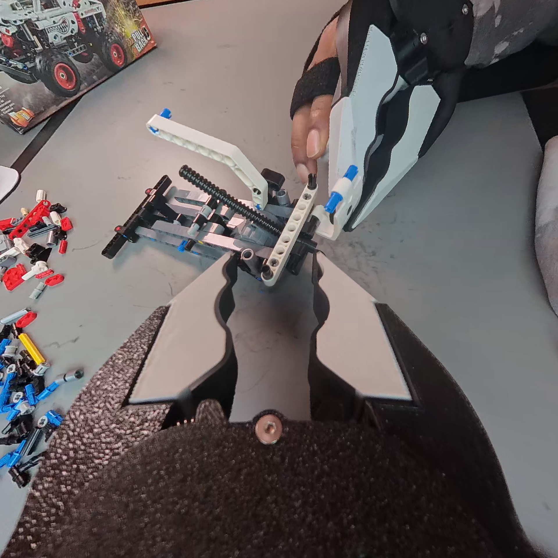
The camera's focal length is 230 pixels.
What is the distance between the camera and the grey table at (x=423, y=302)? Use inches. ~6.6 in
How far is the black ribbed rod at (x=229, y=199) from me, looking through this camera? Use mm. ~143 mm
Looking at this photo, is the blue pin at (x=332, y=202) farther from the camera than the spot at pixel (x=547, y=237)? No
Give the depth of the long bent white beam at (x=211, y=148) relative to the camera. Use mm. ~119 mm
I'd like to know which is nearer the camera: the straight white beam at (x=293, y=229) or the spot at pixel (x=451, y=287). The straight white beam at (x=293, y=229)
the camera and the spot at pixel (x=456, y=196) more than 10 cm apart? Yes
